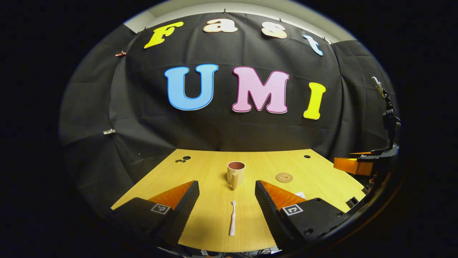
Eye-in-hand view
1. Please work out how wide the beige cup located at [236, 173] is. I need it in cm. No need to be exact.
7 cm
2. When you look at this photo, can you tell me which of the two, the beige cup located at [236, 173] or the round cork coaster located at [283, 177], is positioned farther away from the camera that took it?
the round cork coaster
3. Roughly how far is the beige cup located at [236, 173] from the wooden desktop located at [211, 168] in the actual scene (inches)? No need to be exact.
9 in
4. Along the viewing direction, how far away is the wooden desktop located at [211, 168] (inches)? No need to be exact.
22 in
